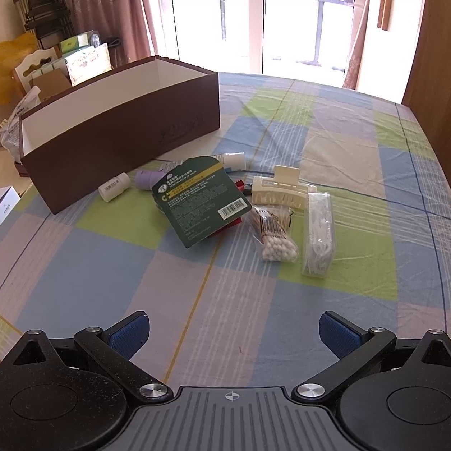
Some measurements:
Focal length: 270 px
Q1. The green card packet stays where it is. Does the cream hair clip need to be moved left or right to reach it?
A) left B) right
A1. A

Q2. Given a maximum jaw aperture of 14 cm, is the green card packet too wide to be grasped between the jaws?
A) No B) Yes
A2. A

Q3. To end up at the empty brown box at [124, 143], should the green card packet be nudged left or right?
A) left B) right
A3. A

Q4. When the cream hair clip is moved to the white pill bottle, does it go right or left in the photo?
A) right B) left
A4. B

